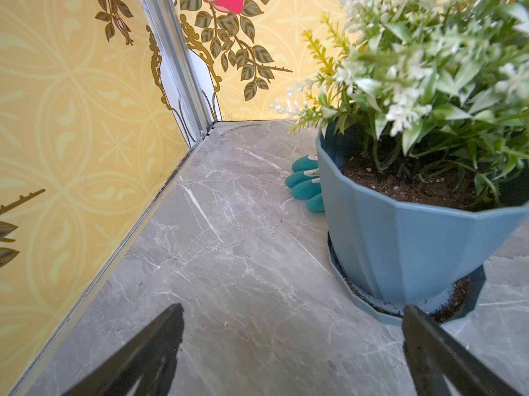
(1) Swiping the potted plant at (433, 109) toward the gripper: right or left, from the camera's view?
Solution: left
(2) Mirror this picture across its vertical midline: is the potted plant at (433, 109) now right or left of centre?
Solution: left
